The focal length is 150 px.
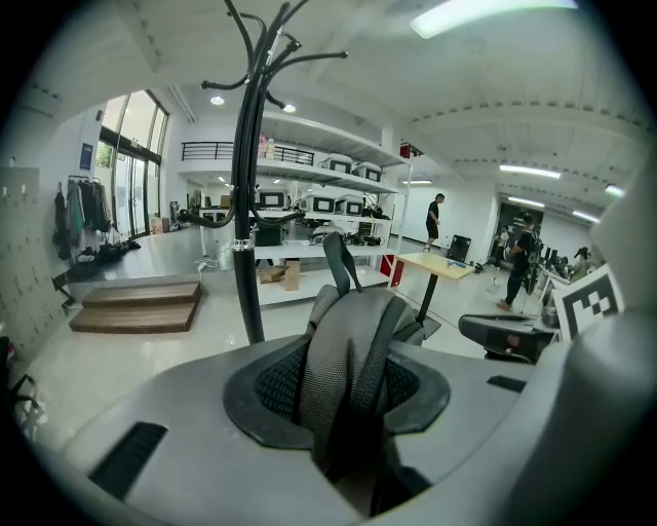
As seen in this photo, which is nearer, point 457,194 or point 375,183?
point 375,183

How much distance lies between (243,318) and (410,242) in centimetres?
659.5

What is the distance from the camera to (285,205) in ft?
4.69

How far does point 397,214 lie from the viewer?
6.11 metres

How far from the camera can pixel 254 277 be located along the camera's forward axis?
1.134 ft

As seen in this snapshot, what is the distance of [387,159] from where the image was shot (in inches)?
69.81

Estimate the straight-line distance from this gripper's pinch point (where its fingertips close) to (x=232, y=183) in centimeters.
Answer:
32.2

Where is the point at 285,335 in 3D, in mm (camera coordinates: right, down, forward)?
(-406, 663, 1272)

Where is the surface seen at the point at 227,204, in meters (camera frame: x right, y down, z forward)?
(-1.628, -0.881, 2.077)

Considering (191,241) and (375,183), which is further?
(191,241)

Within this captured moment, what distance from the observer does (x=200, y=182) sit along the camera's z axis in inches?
194.16

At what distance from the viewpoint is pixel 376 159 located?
185.3 cm

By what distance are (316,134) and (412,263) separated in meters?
1.55

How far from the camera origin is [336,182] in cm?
176.6

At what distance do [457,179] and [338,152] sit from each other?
4.79m

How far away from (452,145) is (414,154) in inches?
97.05

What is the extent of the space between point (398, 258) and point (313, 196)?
101.7 centimetres

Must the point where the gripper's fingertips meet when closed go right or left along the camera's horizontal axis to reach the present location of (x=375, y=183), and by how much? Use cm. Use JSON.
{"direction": "right", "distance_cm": 48.1}

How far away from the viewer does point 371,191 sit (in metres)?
2.19

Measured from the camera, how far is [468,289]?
8.025 feet

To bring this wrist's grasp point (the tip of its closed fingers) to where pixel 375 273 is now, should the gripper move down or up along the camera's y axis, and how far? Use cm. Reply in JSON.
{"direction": "down", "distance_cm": 14.7}

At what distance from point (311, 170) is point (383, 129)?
6.478 feet

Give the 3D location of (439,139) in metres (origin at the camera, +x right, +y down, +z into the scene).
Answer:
(2.278, -2.570, 2.345)

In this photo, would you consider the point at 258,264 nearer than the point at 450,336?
No

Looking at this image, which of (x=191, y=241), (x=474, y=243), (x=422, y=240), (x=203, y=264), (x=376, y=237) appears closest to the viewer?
(x=203, y=264)

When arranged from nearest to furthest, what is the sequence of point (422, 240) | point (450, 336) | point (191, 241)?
point (450, 336) → point (191, 241) → point (422, 240)

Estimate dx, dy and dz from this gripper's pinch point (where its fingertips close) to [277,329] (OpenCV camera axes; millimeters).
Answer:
(-507, 579, 1213)
